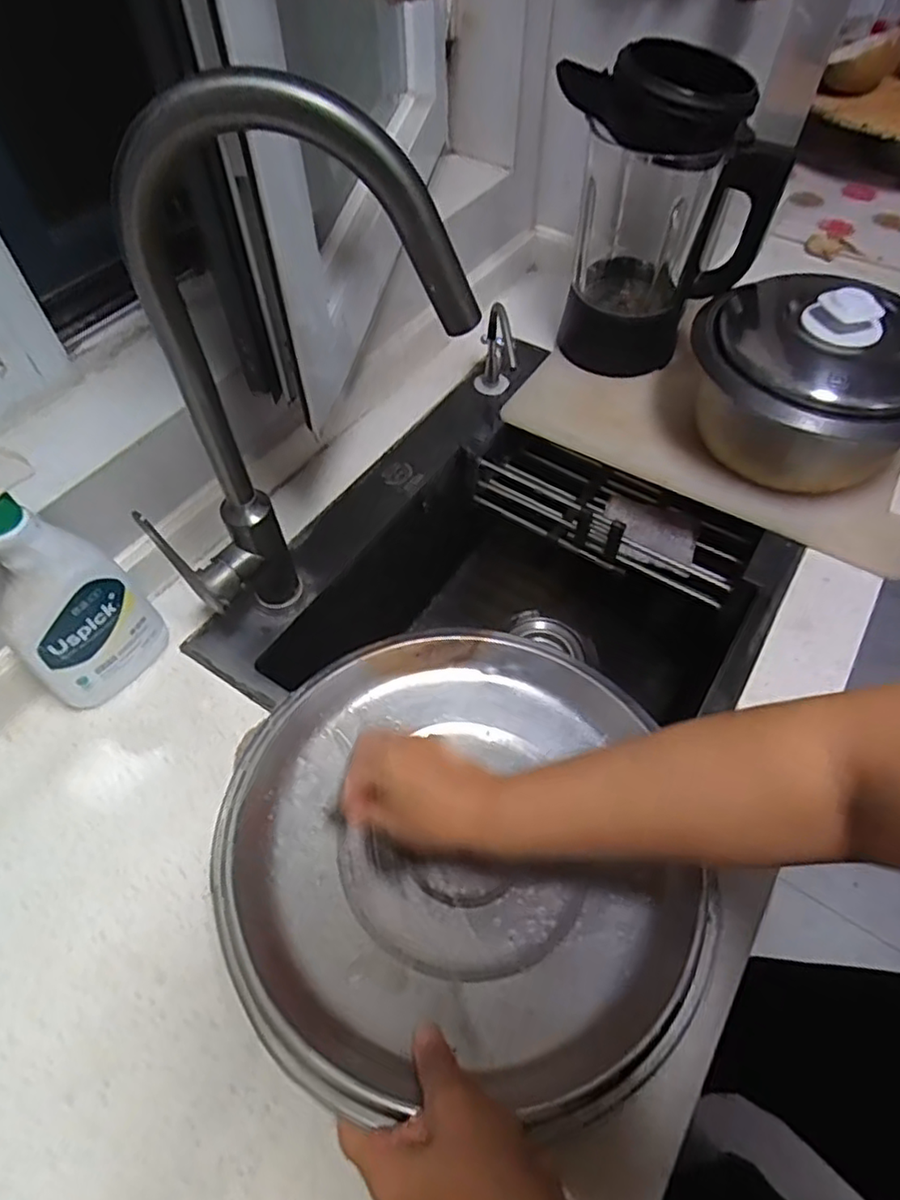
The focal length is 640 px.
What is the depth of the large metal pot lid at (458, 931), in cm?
45.1
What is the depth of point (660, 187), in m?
0.669
